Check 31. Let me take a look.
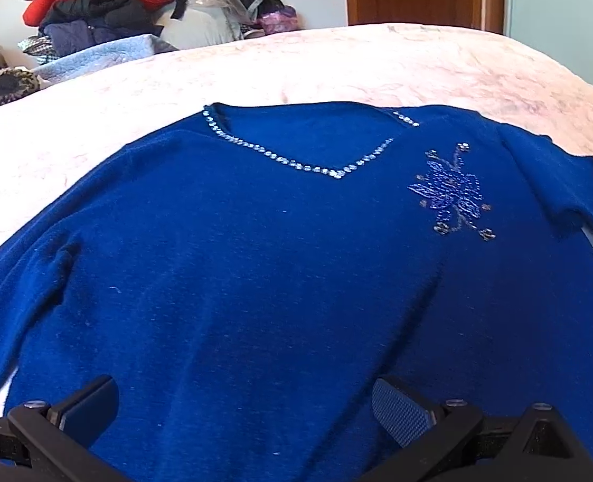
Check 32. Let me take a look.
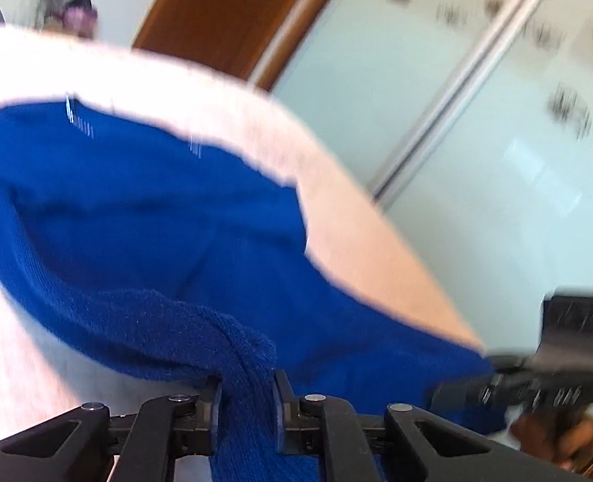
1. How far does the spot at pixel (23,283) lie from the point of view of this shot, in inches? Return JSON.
{"estimate_in": 7.8}
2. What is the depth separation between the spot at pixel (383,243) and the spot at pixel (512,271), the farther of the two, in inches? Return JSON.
{"estimate_in": 8.7}
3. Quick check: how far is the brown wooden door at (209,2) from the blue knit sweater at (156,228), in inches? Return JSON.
{"estimate_in": 100.2}
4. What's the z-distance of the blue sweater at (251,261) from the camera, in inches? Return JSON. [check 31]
{"estimate_in": 9.4}
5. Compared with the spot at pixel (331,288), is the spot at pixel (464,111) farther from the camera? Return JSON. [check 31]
{"estimate": true}
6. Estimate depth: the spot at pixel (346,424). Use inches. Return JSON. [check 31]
{"estimate_in": 6.1}
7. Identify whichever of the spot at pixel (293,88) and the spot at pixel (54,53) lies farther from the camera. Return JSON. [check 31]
{"estimate": "spot at pixel (54,53)"}
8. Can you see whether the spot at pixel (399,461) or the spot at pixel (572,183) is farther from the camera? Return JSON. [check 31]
{"estimate": "spot at pixel (572,183)"}
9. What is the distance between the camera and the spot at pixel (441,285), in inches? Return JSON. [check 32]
{"estimate_in": 41.6}
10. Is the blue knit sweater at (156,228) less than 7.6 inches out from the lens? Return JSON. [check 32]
{"estimate": false}
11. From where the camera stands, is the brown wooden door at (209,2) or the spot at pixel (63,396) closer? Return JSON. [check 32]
{"estimate": "spot at pixel (63,396)"}
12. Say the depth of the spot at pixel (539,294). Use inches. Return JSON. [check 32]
{"estimate_in": 33.9}
